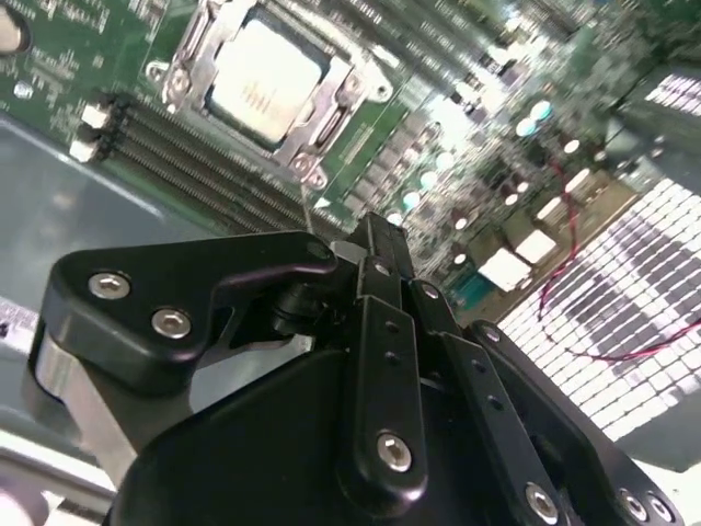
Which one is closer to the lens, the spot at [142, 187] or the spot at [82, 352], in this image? The spot at [82, 352].
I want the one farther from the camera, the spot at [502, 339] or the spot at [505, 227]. The spot at [505, 227].
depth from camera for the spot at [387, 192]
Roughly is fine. 24 centimeters.
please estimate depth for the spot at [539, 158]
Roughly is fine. 22 centimeters.
